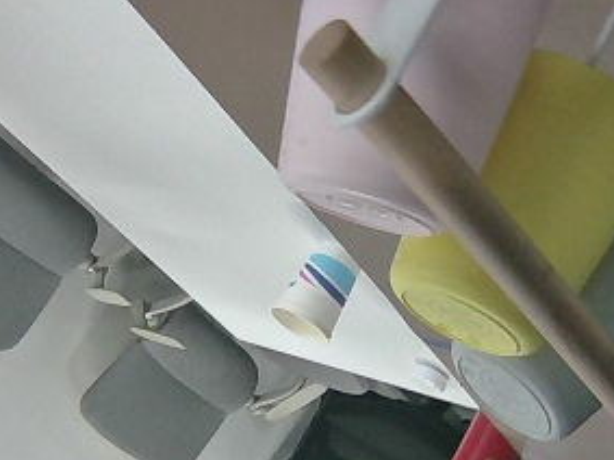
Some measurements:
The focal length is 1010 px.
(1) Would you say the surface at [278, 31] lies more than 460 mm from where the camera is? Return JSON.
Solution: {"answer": true}
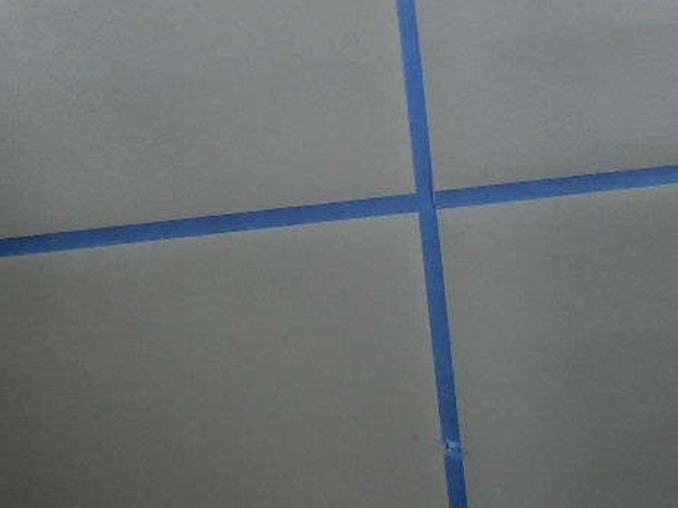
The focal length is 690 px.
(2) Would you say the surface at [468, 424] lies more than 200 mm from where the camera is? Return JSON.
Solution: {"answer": true}
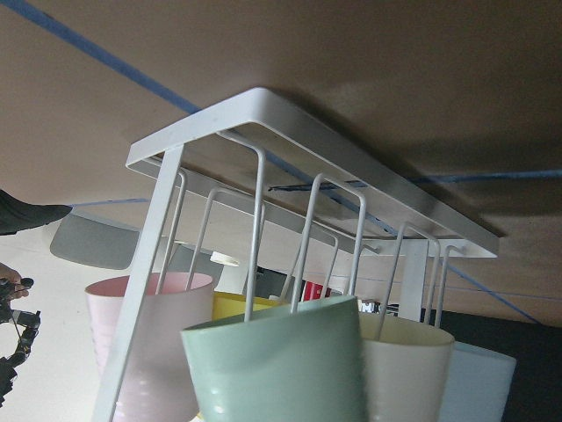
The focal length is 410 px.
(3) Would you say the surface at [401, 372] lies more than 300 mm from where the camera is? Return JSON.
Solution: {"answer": false}
